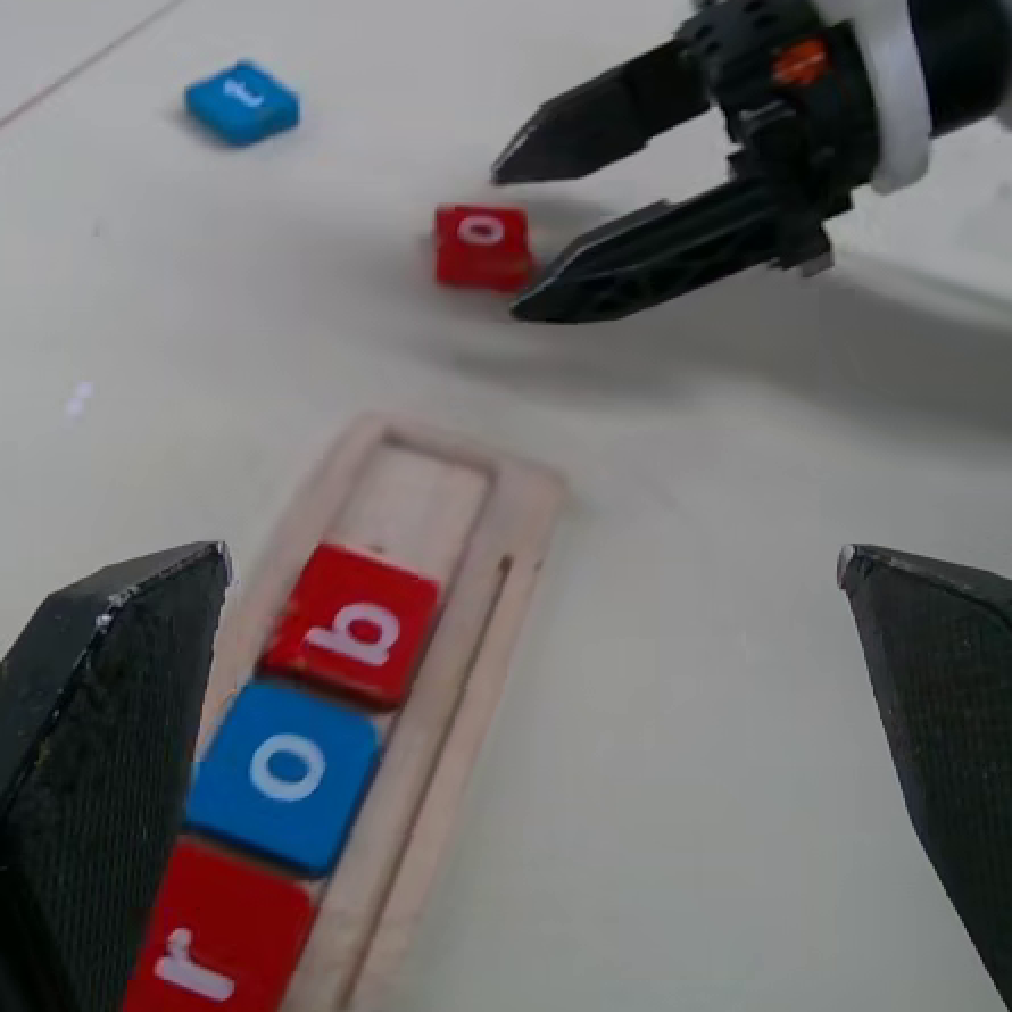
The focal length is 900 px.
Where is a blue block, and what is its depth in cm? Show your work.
Position in the image: (289, 762)
Edges: (254, 848), (316, 699)
Span in the image = sqrt((316 - 254)^2 + (848 - 699)^2) = 161 px
Real span ≈ 3.2 cm
Depth = focal length * real span / span in the image = 900 * 3.2 / 161 = 17.9 cm
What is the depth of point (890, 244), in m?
0.326
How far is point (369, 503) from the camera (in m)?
0.229
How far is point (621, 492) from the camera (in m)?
0.244
